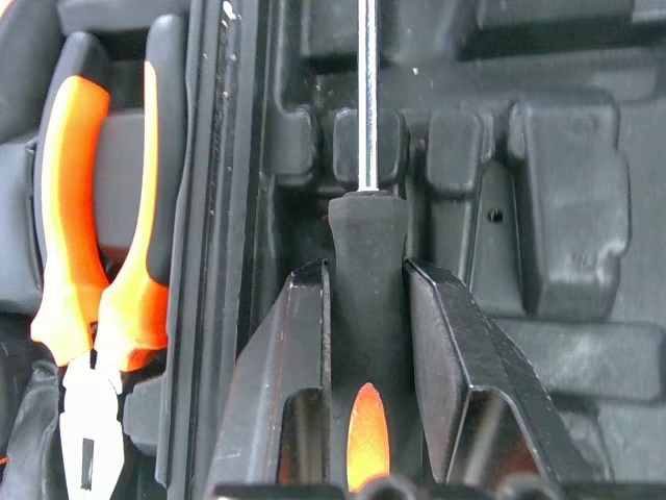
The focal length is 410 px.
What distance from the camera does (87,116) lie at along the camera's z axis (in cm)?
12.7

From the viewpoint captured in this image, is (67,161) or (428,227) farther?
(67,161)

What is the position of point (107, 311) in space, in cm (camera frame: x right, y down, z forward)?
(-6.0, 1.6, 10.8)

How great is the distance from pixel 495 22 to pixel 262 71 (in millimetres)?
60

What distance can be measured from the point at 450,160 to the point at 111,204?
0.10 metres

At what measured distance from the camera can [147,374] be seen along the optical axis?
4.37 inches

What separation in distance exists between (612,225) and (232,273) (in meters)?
0.09

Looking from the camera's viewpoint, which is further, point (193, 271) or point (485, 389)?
point (193, 271)

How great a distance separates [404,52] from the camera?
109 mm

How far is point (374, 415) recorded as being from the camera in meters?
0.09

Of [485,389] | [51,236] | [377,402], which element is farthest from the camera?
[51,236]

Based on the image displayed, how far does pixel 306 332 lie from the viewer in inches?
3.66

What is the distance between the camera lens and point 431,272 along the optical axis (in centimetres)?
9.6

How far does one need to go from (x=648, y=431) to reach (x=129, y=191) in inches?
5.63

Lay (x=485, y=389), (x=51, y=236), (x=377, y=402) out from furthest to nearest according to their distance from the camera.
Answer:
(x=51, y=236)
(x=377, y=402)
(x=485, y=389)

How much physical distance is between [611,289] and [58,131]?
15.3 cm

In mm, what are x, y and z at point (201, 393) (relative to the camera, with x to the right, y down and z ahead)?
(-32, 34, 100)

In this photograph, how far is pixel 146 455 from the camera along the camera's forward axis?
11.0 cm

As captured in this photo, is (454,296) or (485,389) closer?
(485,389)

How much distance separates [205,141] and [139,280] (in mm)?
41

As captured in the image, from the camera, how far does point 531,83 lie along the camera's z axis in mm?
104

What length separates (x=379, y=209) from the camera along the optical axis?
10.7cm

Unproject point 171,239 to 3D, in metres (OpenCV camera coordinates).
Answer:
(-0.043, -0.004, 0.108)
